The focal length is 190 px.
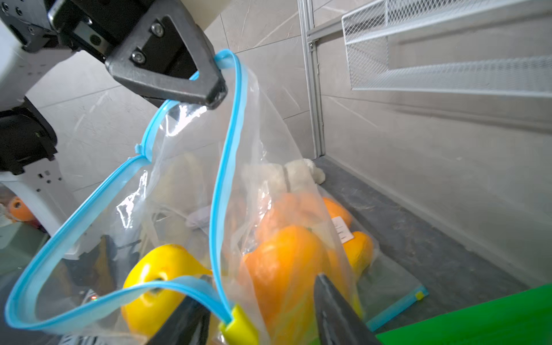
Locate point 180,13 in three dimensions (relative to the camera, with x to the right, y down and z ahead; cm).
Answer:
(-5.2, -9.0, 11.7)

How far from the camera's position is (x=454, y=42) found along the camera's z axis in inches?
12.60

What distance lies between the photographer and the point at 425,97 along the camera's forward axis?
39.0cm

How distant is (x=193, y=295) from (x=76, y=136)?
801 mm

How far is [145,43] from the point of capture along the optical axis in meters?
0.119

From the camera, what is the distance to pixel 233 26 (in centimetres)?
63.0

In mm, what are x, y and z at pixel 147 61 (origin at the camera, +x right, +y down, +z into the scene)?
(-76, -67, 124)

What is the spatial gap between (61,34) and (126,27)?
3.7 cm

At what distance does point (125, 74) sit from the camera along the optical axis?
4.64 inches

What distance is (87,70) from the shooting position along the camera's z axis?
0.559 m

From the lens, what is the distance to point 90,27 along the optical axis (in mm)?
120

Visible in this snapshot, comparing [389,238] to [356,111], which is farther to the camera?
[356,111]

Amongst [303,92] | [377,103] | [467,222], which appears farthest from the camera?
[303,92]

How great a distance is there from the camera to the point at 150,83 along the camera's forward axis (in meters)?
0.113

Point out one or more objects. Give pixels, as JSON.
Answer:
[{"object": "yellow slider", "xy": [238, 328]}, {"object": "bag", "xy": [268, 179]}]

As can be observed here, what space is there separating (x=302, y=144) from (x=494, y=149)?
0.585 meters

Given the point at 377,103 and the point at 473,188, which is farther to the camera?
the point at 377,103

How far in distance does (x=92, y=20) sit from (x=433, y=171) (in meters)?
0.562
